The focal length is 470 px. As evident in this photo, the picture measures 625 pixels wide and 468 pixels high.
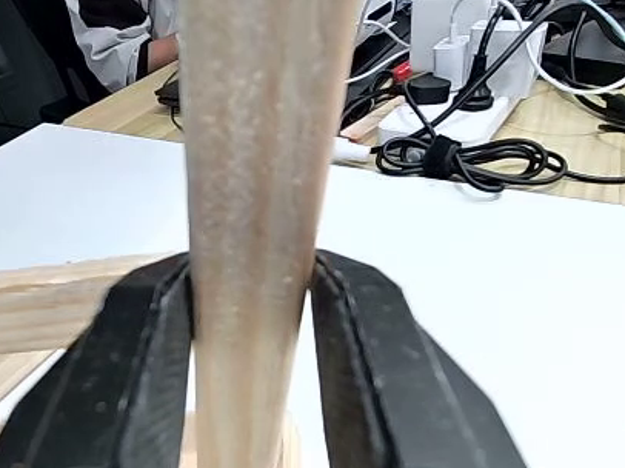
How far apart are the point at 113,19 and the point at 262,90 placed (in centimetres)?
98.1

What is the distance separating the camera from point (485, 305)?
28.9cm

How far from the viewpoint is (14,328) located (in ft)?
0.380

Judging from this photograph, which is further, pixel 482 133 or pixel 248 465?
pixel 482 133

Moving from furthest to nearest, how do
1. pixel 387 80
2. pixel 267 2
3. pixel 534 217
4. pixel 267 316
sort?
pixel 387 80
pixel 534 217
pixel 267 316
pixel 267 2

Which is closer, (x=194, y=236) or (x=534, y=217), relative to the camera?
(x=194, y=236)

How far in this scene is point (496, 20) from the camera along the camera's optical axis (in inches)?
16.99

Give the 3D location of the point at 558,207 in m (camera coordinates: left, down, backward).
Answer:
(-0.171, -0.019, -0.357)

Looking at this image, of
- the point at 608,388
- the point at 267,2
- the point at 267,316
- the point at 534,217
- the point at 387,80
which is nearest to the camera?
the point at 267,2

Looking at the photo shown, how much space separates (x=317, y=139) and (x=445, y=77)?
440 mm

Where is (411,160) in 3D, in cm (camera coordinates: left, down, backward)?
(-8.3, -6.3, -41.4)

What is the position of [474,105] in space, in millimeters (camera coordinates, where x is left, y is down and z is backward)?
(-143, -115, -443)

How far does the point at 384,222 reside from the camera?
359mm

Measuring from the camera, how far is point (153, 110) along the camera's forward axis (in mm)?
603

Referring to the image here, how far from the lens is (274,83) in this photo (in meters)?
0.069

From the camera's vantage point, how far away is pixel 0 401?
0.819 feet

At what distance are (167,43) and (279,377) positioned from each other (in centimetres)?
93.1

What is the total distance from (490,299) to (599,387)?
2.66 inches

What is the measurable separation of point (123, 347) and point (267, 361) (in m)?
0.037

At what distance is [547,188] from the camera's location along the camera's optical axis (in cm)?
38.8

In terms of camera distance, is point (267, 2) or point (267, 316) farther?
point (267, 316)

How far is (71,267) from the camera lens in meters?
0.116
